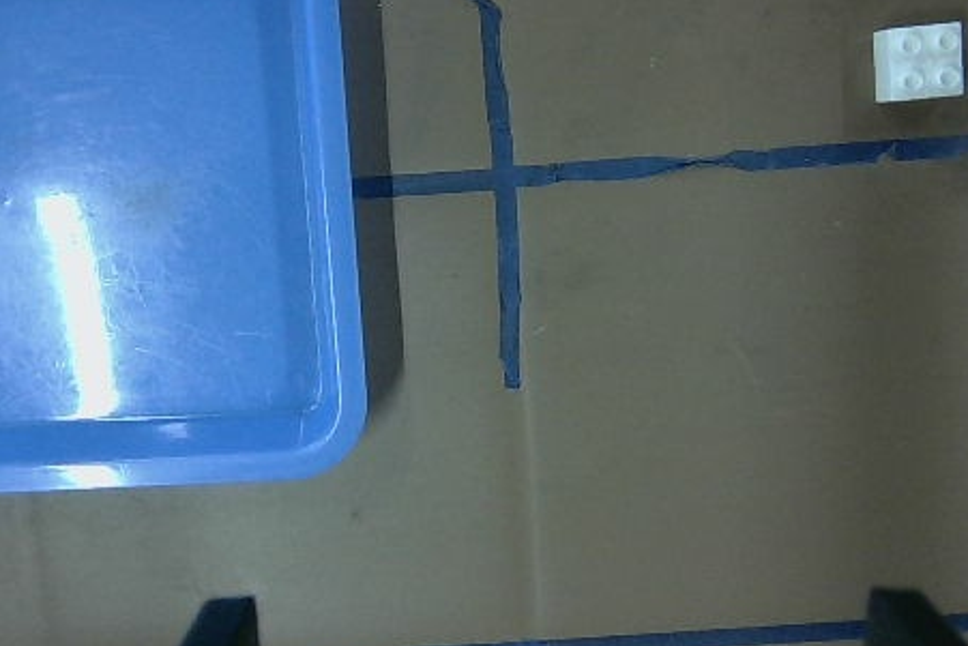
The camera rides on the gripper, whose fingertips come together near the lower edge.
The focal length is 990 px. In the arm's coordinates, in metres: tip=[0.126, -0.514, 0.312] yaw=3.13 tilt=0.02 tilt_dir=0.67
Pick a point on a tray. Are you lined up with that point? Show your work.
Tray: at (76, 228)
Going straight down, the gripper lands at: (519, 309)
Offset right in the image ≈ -0.208 m
Offset up in the image ≈ 0.043 m
Image right, in the arm's axes = (cos(yaw), sin(yaw)) = (cos(3.13), sin(3.13)) = (-1.000, 0.012)
Image up, in the arm's axes = (-sin(yaw), cos(yaw)) = (-0.012, -1.000)
Move = offset right · image right + offset up · image up = -0.208 · (-1.000, 0.012) + 0.043 · (-0.012, -1.000) = (0.207, -0.045) m
Target = tip + move = (0.126, -0.514) + (0.207, -0.045) = (0.333, -0.559) m
Distance to move = √(0.207² + (-0.045)²) = 0.212 m
Lined up (within 0.02 m)? 0.212 ≥ 0.02, so no
